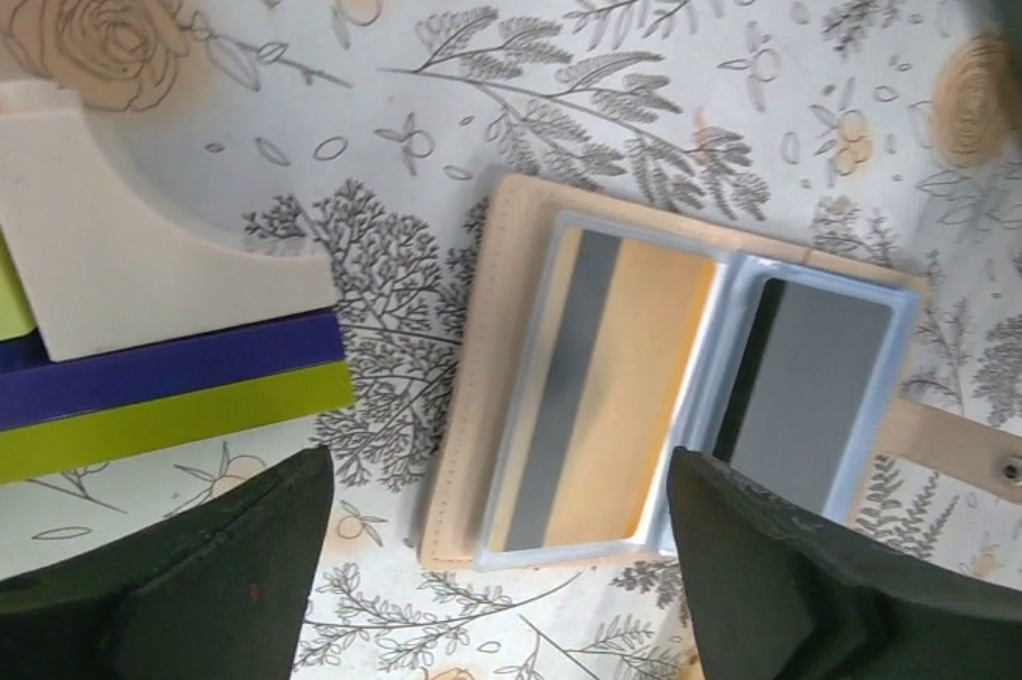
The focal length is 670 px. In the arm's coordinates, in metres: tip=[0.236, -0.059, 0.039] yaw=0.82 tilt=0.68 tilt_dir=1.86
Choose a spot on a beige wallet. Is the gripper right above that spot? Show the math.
Beige wallet: at (1004, 463)
Spot straight below the gripper: (461, 421)
Offset right in the image ≈ 0.162 m
Offset up in the image ≈ -0.024 m
Image right, in the arm's axes = (cos(yaw), sin(yaw)) = (cos(0.82), sin(0.82)) = (0.682, 0.731)
Image up, in the arm's axes = (-sin(yaw), cos(yaw)) = (-0.731, 0.682)
Move = offset right × image right + offset up × image up = 0.162 × (0.682, 0.731) + (-0.024) × (-0.731, 0.682) = (0.128, 0.102) m
New position = tip + move = (0.236, -0.059) + (0.128, 0.102) = (0.364, 0.043) m
Distance to move = √(0.128² + 0.102²) = 0.164 m
Lined up (within 0.02 m)? 0.164 ≥ 0.02, so no
